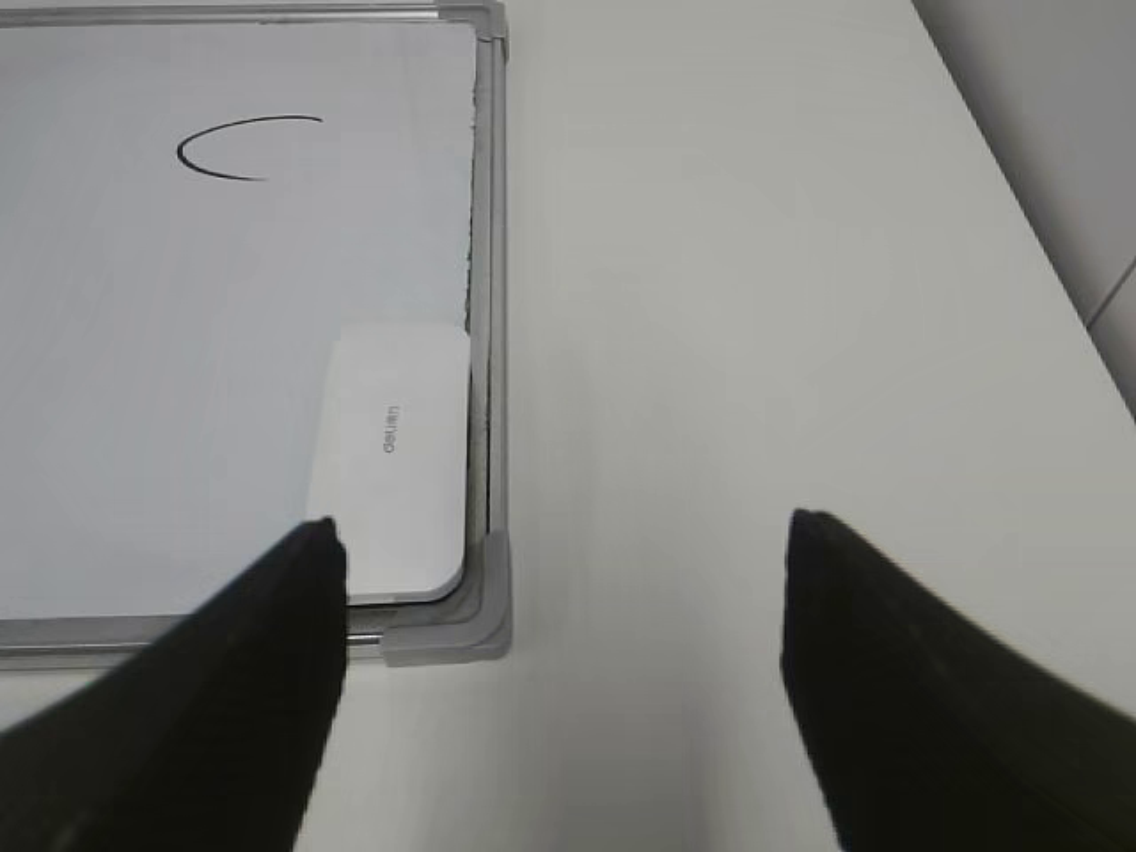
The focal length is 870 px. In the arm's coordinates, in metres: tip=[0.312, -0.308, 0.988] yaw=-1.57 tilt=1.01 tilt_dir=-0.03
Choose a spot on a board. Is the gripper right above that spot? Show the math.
Board: at (213, 355)
Where the gripper would land: (528, 814)
Offset right in the picture ~ -0.151 m
Offset up in the picture ~ 0.202 m
Picture right, in the arm's axes = (cos(yaw), sin(yaw)) = (cos(-1.57), sin(-1.57)) = (0.001, -1.000)
Picture up, in the arm's axes = (-sin(yaw), cos(yaw)) = (1.000, 0.001)
Move = offset right * picture right + offset up * picture up = -0.151 * (0.001, -1.000) + 0.202 * (1.000, 0.001) = (0.202, 0.151) m
Goal = tip + move = (0.312, -0.308) + (0.202, 0.151) = (0.514, -0.157) m
Distance to move = sqrt(0.202**2 + 0.151**2) = 0.252 m
Lined up (within 0.02 m)? 0.252 >= 0.02, so no
